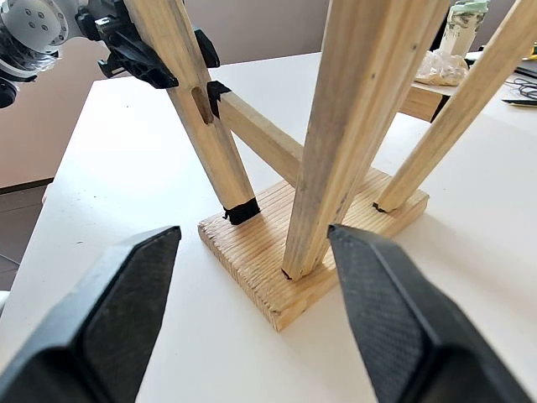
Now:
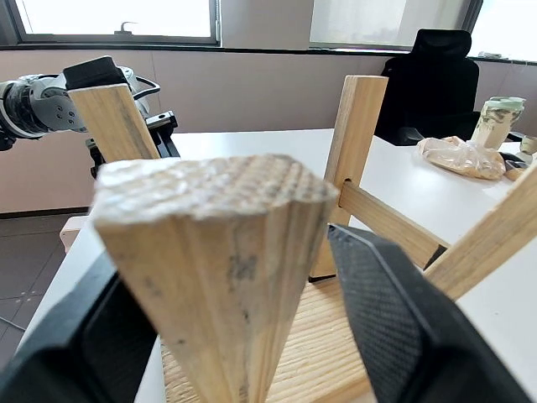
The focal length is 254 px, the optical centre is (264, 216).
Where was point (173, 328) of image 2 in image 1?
moved
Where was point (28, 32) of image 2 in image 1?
out of view
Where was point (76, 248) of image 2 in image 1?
[60, 184]
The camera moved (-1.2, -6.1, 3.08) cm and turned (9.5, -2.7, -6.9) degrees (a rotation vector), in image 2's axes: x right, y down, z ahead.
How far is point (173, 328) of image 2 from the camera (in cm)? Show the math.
Match in image 1: it moved, so can't triangulate
Depth by eye ~ 6.8 cm
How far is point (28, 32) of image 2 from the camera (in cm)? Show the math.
Match in image 1: out of view, so can't triangulate
Depth by eye ~ 100.7 cm
